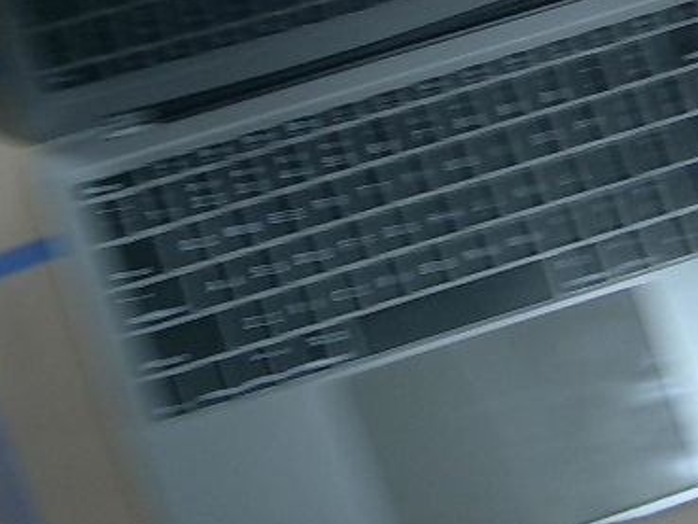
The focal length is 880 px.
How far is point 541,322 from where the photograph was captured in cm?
36.9

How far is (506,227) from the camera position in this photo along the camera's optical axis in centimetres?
35.8

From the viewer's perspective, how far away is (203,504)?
36.6cm

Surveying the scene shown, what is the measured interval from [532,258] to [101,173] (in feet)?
0.58

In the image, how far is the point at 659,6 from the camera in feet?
1.18

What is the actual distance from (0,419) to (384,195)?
0.18m

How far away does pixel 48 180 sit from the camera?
0.35m

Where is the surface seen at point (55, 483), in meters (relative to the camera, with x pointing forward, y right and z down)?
(0.361, -0.121, 0.091)

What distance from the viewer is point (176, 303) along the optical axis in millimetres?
354

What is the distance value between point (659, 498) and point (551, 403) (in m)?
0.06

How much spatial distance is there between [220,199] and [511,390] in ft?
0.47

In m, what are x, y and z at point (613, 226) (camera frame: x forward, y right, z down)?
(0.360, 0.106, -0.015)

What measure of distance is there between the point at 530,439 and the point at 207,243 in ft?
0.51

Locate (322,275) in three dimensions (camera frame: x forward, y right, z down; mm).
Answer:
(356, -11, 5)

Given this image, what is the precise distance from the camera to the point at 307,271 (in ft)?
1.17

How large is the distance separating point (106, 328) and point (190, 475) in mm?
70

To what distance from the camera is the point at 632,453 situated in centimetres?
37.7

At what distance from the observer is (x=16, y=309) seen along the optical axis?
0.36m
